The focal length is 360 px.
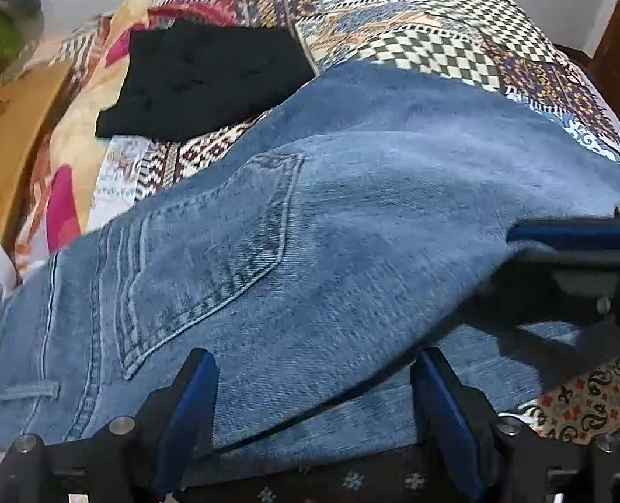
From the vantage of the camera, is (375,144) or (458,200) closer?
(458,200)

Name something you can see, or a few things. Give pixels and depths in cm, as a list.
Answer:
- folded black garment [204,80]: 41.8 cm
- patchwork bedspread [403,4]: 40.6 cm

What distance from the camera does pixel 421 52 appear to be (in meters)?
0.32

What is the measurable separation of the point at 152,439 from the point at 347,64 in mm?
257

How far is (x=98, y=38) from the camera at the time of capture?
0.64 metres

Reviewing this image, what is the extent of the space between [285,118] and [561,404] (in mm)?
226

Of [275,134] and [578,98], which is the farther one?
[578,98]

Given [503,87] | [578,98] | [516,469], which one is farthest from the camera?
[578,98]

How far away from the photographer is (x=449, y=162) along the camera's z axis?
6.70 inches

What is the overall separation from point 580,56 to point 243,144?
2.54 meters

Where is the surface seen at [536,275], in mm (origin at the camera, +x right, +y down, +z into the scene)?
(73, 7, 99)

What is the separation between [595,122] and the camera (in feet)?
1.31

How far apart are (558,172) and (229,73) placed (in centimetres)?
39.5

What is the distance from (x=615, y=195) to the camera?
0.670ft

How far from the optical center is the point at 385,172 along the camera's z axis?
0.16 m

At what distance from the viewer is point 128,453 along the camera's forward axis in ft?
0.21

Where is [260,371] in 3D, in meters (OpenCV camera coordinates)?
(-0.018, 0.044, 0.125)

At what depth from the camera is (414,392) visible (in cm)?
11.2
